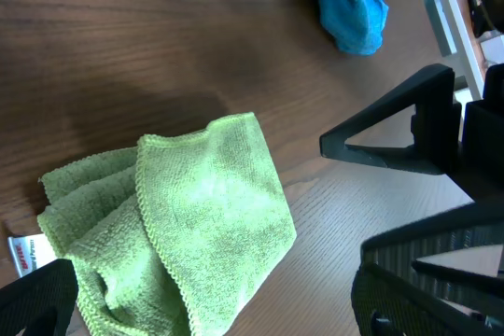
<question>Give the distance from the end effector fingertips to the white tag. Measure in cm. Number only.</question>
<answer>11.6</answer>
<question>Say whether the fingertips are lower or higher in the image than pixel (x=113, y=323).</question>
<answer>higher</answer>
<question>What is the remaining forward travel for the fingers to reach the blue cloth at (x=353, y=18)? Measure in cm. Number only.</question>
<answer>35.0</answer>
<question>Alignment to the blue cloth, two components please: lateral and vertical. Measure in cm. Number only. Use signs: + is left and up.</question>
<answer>[-17.8, +7.6]</answer>
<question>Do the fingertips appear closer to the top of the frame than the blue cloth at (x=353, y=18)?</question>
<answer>no</answer>
